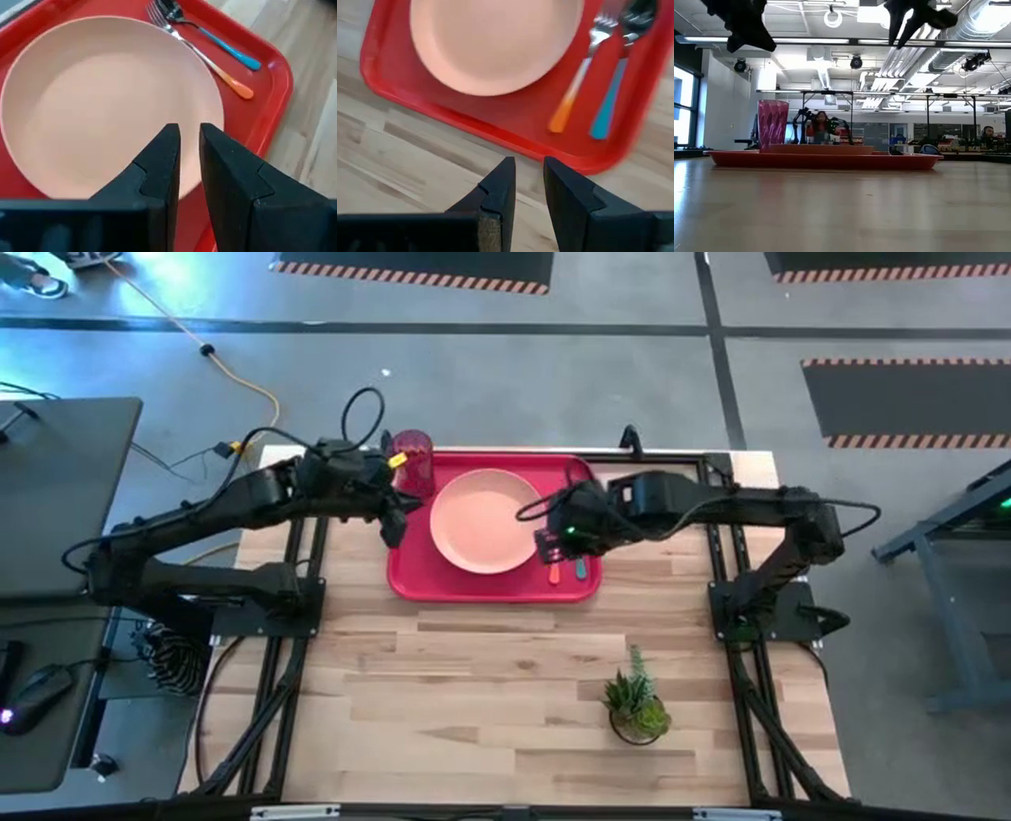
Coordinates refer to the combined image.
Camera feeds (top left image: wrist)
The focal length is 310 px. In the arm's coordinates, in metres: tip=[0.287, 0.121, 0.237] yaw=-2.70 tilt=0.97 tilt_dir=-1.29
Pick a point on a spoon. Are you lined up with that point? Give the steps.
Spoon: at (202, 32)
Where the gripper would land, going straight down: (121, 238)
Gap right in the image ≈ 0.104 m
Gap up in the image ≈ 0.297 m
Image right, in the arm's axes = (cos(yaw), sin(yaw)) = (cos(-2.70), sin(-2.70)) = (-0.904, -0.427)
Image up, in the arm's axes = (-sin(yaw), cos(yaw)) = (0.427, -0.904)
Move = gap right × image right + gap up × image up = 0.104 × (-0.904, -0.427) + 0.297 × (0.427, -0.904) = (0.033, -0.313) m
Target = tip + move = (0.287, 0.121) + (0.033, -0.313) = (0.320, -0.192) m
Distance to move = √(0.033² + (-0.313)²) = 0.315 m
Lined up (within 0.02 m)? 0.315 ≥ 0.02, so no
